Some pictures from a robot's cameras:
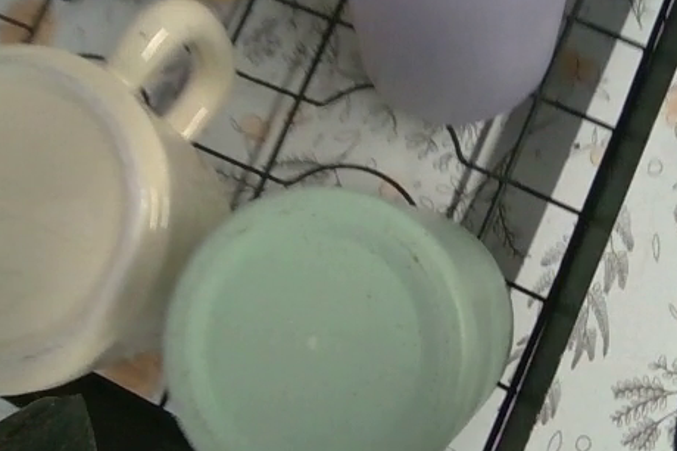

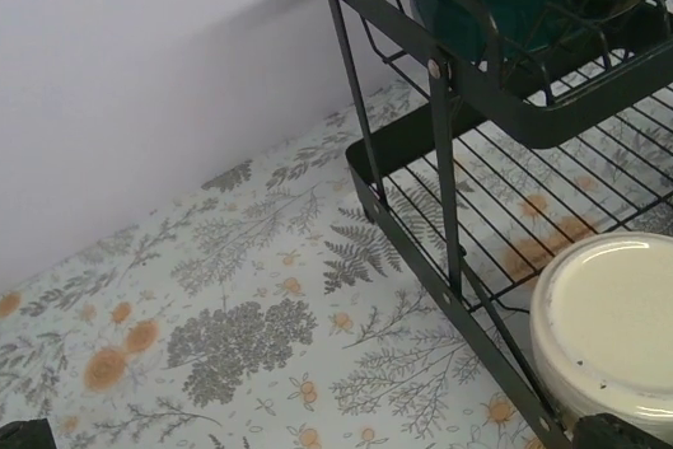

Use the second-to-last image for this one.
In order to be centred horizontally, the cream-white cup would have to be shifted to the right.
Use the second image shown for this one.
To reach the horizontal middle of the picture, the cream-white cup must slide left.
